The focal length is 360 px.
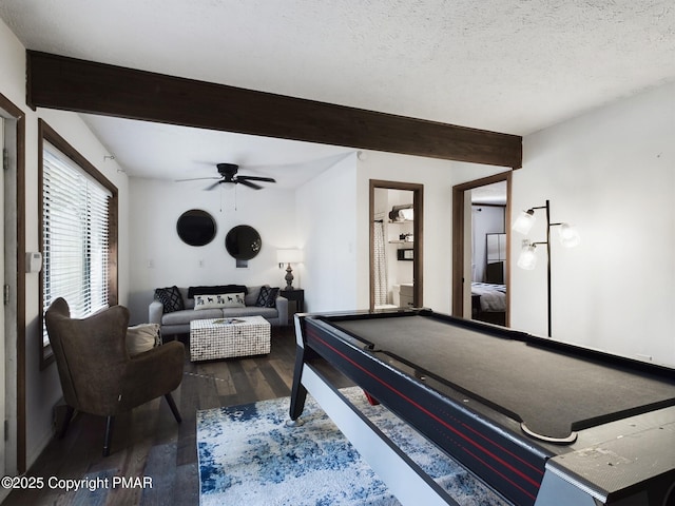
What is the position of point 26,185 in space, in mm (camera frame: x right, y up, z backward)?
(-1790, 392, -2086)

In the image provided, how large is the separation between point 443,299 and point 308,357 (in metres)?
2.54

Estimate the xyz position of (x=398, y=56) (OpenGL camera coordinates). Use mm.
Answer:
(363, 1177, -2166)

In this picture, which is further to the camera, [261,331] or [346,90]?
[261,331]

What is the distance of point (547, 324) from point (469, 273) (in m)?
1.60

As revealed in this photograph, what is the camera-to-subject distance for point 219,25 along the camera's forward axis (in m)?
1.87

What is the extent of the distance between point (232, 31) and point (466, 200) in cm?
369

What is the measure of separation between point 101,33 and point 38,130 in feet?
2.61

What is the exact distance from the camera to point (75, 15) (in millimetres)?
1779

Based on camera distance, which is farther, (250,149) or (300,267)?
(300,267)

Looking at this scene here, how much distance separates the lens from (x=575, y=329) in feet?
10.3

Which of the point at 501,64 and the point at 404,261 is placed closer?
the point at 501,64

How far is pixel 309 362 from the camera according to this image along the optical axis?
2.66 meters

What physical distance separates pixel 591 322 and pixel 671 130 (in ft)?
4.97

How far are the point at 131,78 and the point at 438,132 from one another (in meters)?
2.43

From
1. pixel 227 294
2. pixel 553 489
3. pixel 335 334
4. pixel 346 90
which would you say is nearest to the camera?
pixel 553 489

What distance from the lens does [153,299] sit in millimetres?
5754

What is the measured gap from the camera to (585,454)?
0.81 meters

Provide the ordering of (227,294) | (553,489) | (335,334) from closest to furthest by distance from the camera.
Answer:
(553,489)
(335,334)
(227,294)

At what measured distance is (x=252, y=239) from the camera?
6.42m

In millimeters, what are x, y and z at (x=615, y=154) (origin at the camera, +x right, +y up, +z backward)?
(2165, 768, -2820)

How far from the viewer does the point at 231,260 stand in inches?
249

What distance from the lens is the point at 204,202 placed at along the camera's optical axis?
6152 mm
